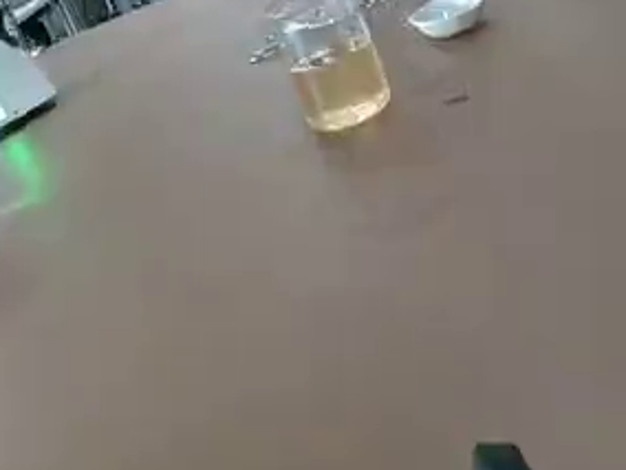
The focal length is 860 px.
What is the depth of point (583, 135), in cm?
49.2
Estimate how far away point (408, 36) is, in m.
0.815
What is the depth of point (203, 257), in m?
0.546
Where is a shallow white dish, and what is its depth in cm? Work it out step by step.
Position in the image: (446, 14)
Edges: (415, 27), (484, 4)
Apparent span = √((484 − 415)² + (27 − 4)²) = 73 px
Physical span ≈ 6.1 cm
Depth = focal length × physical span ÷ apparent span = 860 × 6.1 ÷ 73 = 71.9 cm
